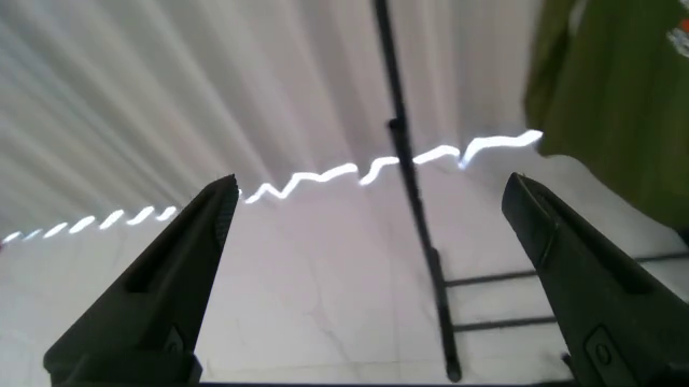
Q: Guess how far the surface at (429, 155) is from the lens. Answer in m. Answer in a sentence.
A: Relative to the camera, the surface at (429, 155) sits at a depth of 1.47 m.
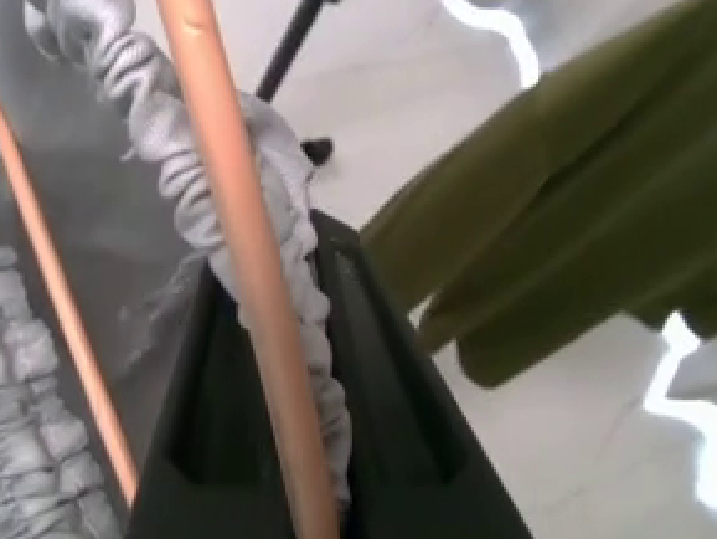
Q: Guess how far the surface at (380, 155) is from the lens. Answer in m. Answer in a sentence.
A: Relative to the camera, the surface at (380, 155) sits at a depth of 1.41 m.
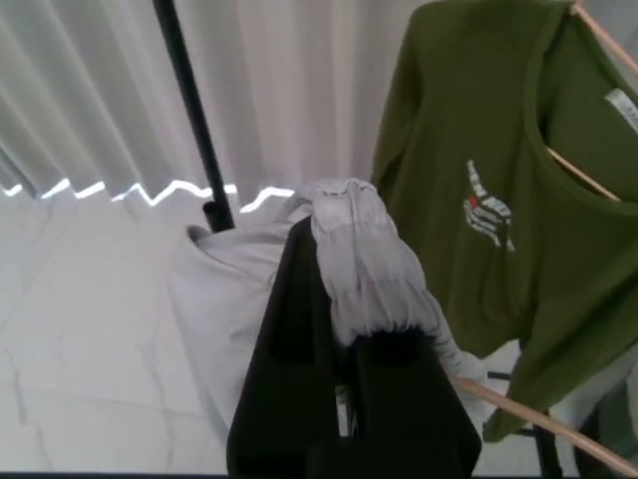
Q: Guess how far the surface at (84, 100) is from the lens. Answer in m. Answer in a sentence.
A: Relative to the camera, the surface at (84, 100) sits at a depth of 1.36 m.
